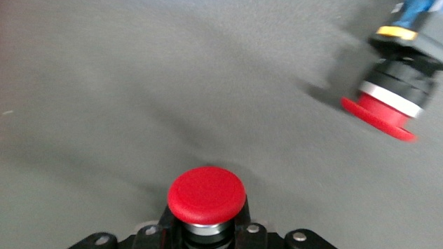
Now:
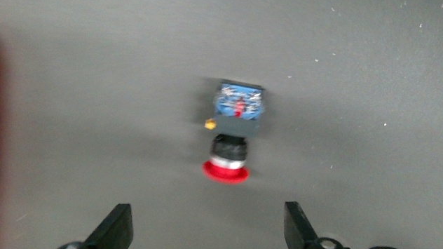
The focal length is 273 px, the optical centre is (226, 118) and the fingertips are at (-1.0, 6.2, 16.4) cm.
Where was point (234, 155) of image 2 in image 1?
[410, 93]
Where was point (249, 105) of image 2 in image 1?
out of view
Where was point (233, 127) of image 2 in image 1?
[442, 39]
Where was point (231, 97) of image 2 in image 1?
out of view
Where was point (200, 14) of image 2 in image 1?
out of view
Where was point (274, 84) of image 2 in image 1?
out of view
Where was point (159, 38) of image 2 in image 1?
out of view
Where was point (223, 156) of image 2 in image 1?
[393, 89]
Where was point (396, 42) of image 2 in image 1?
out of view
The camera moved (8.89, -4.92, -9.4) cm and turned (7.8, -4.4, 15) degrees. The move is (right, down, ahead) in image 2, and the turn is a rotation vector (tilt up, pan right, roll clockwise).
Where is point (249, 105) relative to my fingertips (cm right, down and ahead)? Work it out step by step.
Same point in image 1: out of view, so can't triangulate
Depth ≈ 20.4 cm
Right of the camera = (x − centre x) × depth / focal length = (249 − 226) × 20.4 / 273 = 1.7 cm
Down from the camera = (y − centre y) × depth / focal length = (105 − 118) × 20.4 / 273 = -1.0 cm
From the fingertips = (right, down, depth) − fingertips = (1.7, -1.0, 20.4) − (-1.0, 6.2, 16.4) = (2.7, -7.2, 4.0) cm
Is that point where the fingertips would close? no
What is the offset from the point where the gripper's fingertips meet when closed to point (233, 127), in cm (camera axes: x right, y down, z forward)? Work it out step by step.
Same point in image 1: (442, 39)
Lens distortion: small
Corrected for the turn = (442, 39) rotated by (-7.8, 4.4, -15) degrees = (443, 18)
Parallax in x = 443 − 233 = 210 px
Pixels from centre = 443 − 226 = 217 px
Depth = (focal length × move right − pixels from centre × move ahead) / parallax = (273 × 8.89 − 217 × (-9.4)) / 210 = (2426.97 − (-2039.8)) / 210 = 4466.77 / 210 = 21.3 cm
Right of the camera = (x − centre x) × depth / focal length = (233 − 226) × 21.3 / 273 = 0.5 cm
Down from the camera = (y − centre y) × depth / focal length = (127 − 118) × 21.3 / 273 = 0.7 cm
From the fingertips = (right, down, depth) − fingertips = (0.5, 0.7, 21.3) − (-1.0, 6.2, 16.4) = (1.5, -5.5, 4.9) cm
Is that point where the fingertips would close? no
